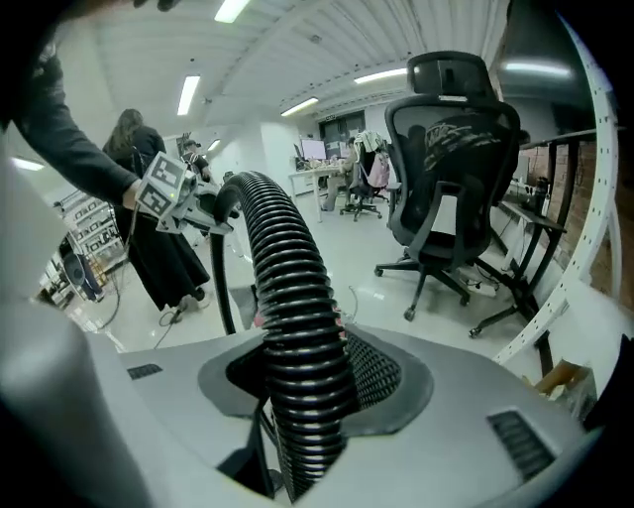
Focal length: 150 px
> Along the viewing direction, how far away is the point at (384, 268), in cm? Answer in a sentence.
The camera sees the point at (384, 268) at a depth of 100.6 centimetres.
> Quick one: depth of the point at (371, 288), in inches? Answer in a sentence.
The camera sees the point at (371, 288) at a depth of 38.2 inches.
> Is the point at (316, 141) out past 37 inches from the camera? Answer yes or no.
yes
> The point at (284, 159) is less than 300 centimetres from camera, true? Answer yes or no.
no
